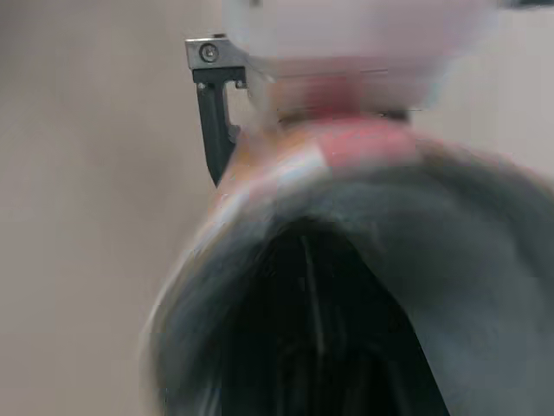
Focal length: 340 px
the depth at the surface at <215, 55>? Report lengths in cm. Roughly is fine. Somewhere near 12 centimetres.
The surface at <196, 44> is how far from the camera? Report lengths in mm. Around 121 millimetres.
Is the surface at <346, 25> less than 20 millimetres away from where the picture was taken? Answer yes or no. No.
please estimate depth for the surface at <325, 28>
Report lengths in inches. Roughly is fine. The camera is 2 inches from the surface at <325, 28>.
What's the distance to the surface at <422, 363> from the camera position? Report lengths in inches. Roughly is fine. 2 inches, roughly.
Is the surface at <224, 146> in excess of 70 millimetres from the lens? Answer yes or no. Yes.
